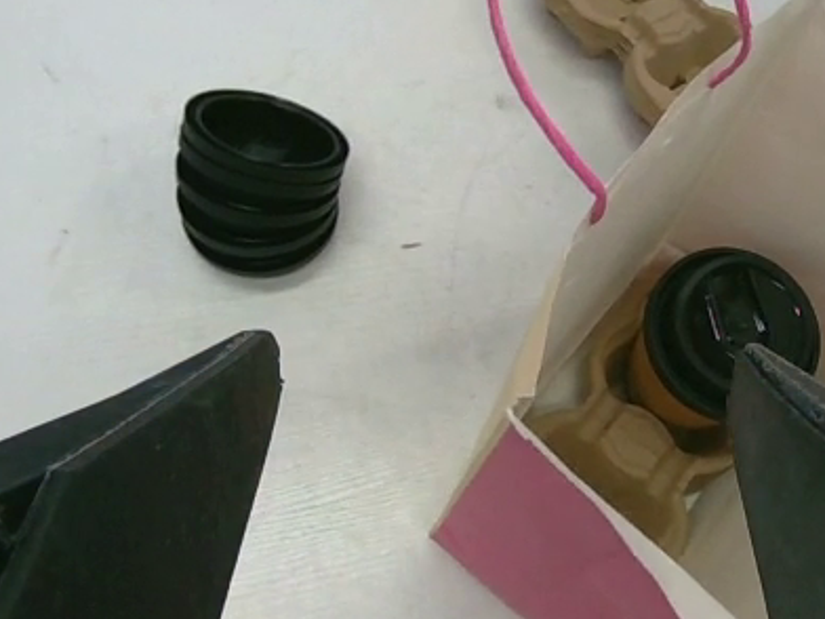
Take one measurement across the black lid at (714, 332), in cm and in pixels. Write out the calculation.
Physical span ≈ 8.3 cm
Edge pixels: (654, 364), (799, 287)
Span in the image = √((799 − 654)² + (364 − 287)²) = 164 px
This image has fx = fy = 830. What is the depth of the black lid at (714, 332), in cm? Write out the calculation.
Depth = focal length × physical span / span in the image = 830 × 8.3 / 164 = 42.0 cm
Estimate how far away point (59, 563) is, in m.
0.08
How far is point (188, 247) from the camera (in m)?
0.49
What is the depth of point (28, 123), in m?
0.51
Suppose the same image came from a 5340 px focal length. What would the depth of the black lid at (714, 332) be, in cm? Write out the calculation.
Depth = focal length × physical span / span in the image = 5340 × 8.3 / 164 = 270.3 cm
